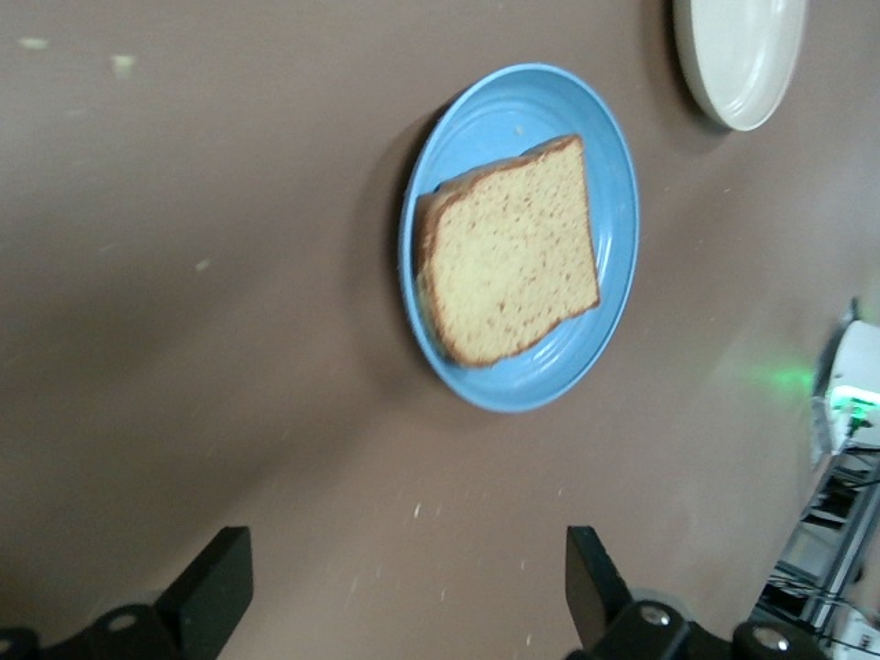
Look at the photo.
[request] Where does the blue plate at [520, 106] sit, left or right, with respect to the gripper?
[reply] It's right for the blue plate at [520, 106].
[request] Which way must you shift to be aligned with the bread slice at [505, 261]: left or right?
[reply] For the bread slice at [505, 261], it's right.
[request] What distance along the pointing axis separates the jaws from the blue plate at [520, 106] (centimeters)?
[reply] 16.4 cm along the approach axis.
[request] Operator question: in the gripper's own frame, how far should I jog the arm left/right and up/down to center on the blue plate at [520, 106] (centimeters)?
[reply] It's 5.5 cm right and 18.3 cm up in the gripper's frame.
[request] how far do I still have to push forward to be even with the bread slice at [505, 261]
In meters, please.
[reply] 0.146 m forward.
